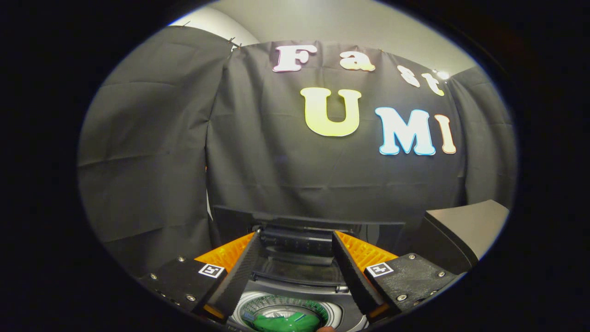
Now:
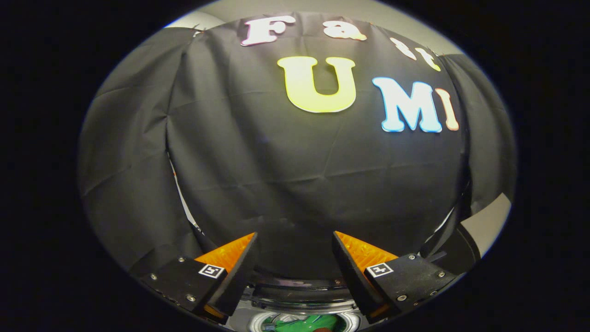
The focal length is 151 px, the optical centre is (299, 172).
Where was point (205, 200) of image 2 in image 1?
[226, 193]
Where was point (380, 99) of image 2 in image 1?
[379, 127]
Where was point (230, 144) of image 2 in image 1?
[256, 152]
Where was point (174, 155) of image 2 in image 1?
[209, 152]
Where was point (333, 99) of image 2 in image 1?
[340, 126]
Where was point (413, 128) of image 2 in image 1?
[407, 152]
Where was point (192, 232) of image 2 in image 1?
[207, 219]
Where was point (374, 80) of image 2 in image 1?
[376, 110]
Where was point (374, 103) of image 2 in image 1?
[375, 130]
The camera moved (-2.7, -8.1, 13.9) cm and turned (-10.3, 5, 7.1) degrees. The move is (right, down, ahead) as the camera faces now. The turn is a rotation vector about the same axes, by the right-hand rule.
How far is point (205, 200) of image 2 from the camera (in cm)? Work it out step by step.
Match in image 1: (226, 193)
Lens distortion: too large to triangulate
Depth ≈ 50.2 cm
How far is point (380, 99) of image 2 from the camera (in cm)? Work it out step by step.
Match in image 1: (379, 127)
Lens distortion: too large to triangulate
Depth ≈ 51.2 cm
